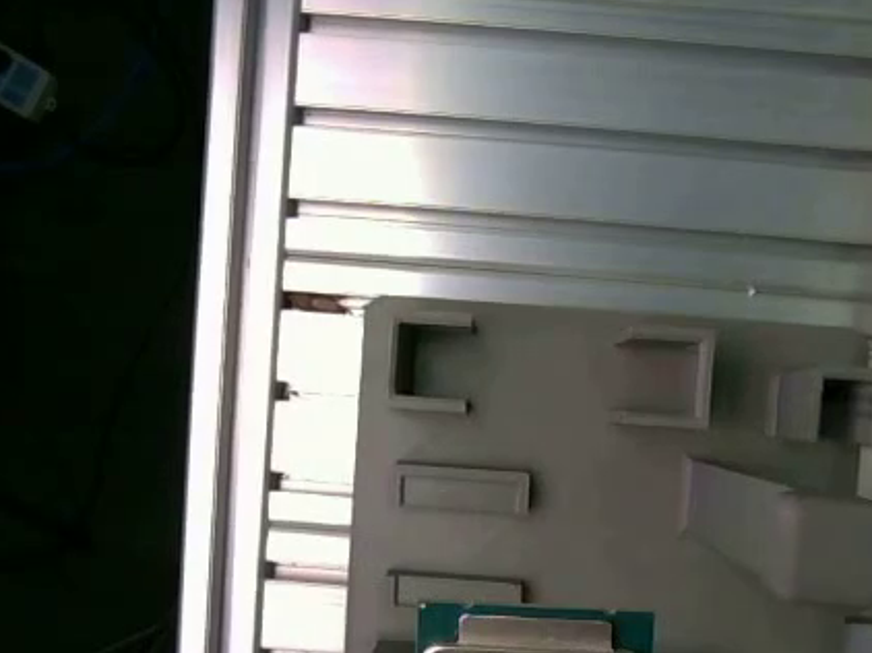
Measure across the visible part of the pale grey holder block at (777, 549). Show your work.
Real size ≈ 2.7 cm
Endpoints: (768, 587), (792, 488)
Apparent size = sqrt((792 - 768)^2 + (587 - 488)^2) = 102 px
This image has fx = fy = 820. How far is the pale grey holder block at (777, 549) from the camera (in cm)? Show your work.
Distance from the camera = focal length * real size / apparent size = 820 * 2.7 / 102 = 21.7 cm
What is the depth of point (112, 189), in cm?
117.9
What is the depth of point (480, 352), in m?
0.351
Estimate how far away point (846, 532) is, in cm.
21.4
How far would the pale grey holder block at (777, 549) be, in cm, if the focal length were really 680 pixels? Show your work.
Distance from the camera = focal length * real size / apparent size = 680 * 2.7 / 102 = 18.0 cm
